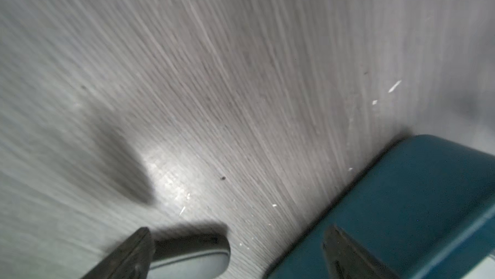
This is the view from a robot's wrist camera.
the key seen at column 186, row 263 target offset from the gripper tips = left by 3.0 centimetres, down by 3.1 centimetres, forward by 0.6 centimetres
the box seen at column 395, row 203 side relative to gripper (left/right) = right
forward fingertip travel left to the box seen at column 395, row 203 = 3.8 centimetres
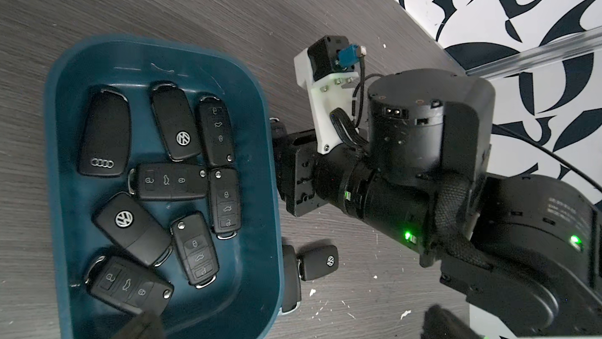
the dark teal storage box seen at column 211, row 318 side relative to gripper (left/right) = left
forward fingertip travel left to the dark teal storage box seen at column 211, row 318 = 12.2 centimetres
